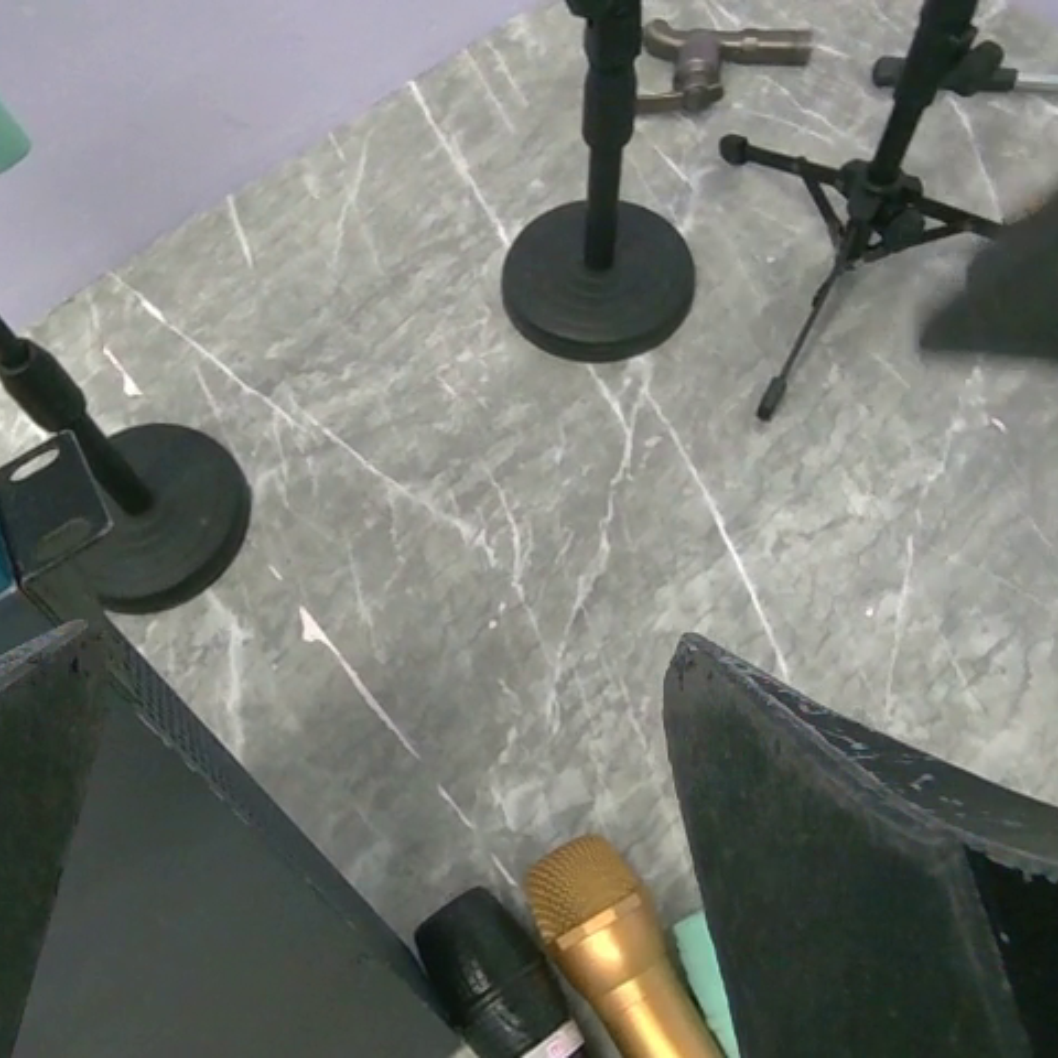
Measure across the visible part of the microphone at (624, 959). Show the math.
Physical size ≈ 3.9 cm
Edges: (573, 985), (664, 940)
Size in pixels = √((664 − 573)² + (985 − 940)²) = 102 px
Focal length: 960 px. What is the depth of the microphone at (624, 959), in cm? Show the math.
Distance from the camera = focal length × physical size / size in pixels = 960 × 3.9 / 102 = 36.7 cm
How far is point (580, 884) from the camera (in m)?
0.373
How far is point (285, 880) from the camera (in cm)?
25.5
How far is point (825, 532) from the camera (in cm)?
47.0
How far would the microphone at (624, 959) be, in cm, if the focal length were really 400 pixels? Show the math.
Distance from the camera = focal length × physical size / size in pixels = 400 × 3.9 / 102 = 15.3 cm
